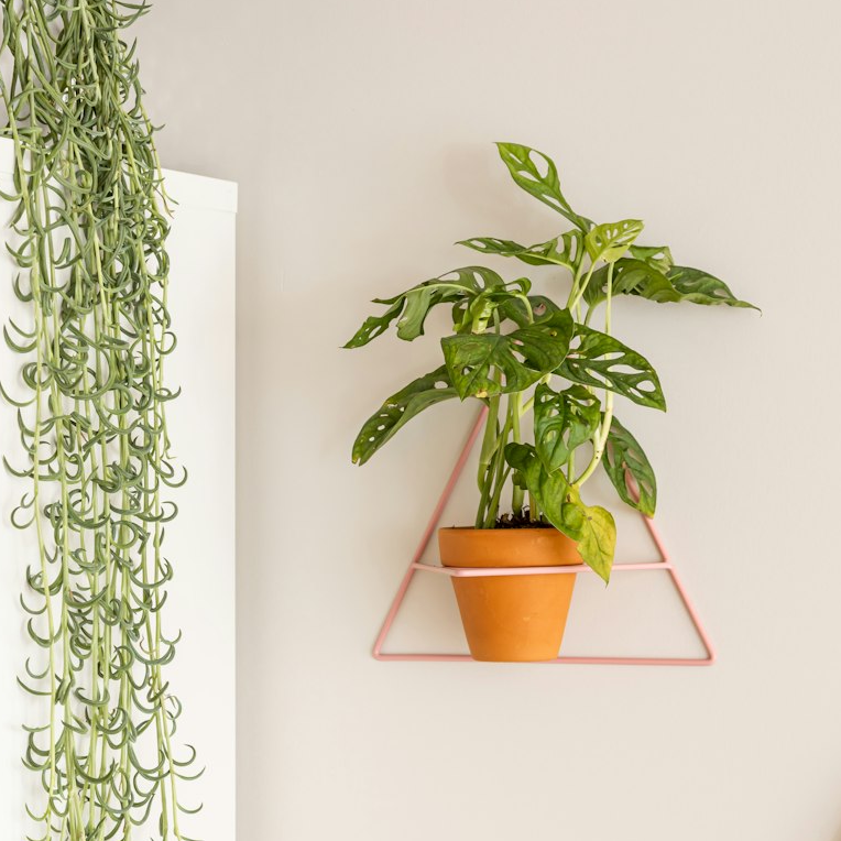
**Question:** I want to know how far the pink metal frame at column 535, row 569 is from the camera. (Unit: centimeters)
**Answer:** 194.2 cm

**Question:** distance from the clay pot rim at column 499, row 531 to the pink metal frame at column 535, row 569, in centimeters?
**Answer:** 4.5 cm

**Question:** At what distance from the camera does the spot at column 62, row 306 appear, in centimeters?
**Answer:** 189.1 cm

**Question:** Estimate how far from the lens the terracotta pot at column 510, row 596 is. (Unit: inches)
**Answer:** 76.4 in

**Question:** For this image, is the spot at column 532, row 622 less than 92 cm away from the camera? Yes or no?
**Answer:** no

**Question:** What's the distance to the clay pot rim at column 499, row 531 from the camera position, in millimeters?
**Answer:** 1949 mm

